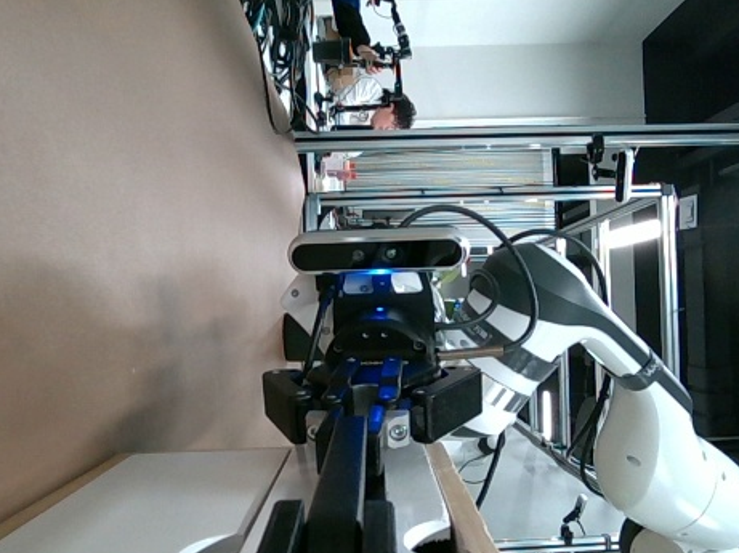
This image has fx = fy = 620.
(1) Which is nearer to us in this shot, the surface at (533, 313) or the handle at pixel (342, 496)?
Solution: handle at pixel (342, 496)
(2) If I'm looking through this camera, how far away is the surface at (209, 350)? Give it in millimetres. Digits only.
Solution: 642
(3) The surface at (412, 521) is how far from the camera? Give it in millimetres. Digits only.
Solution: 217
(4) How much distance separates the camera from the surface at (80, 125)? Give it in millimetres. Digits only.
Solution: 370
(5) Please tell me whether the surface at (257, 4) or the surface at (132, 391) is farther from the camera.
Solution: surface at (257, 4)
